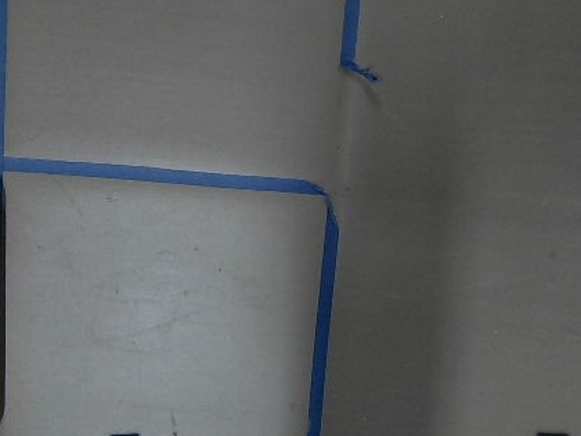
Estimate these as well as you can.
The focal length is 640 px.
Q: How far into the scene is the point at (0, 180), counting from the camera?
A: about 0.456 metres
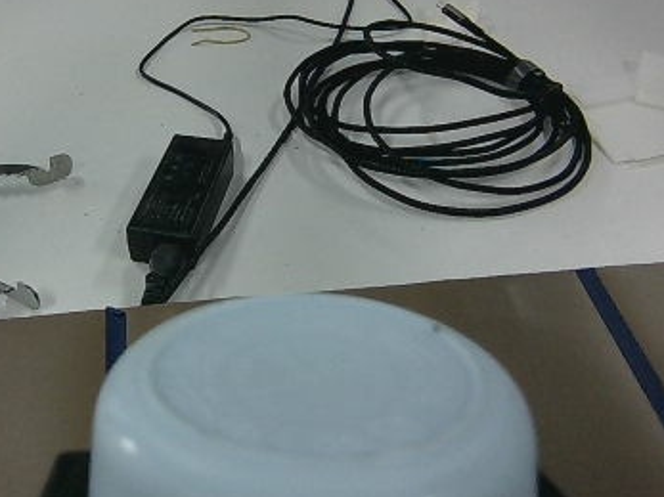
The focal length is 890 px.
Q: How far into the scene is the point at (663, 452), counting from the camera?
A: about 0.398 metres
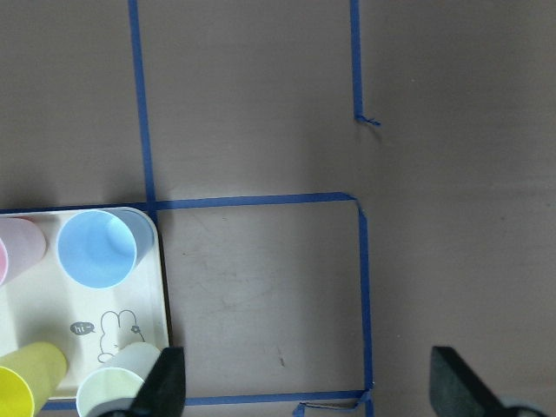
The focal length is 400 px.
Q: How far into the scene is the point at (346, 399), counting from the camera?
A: about 0.487 metres
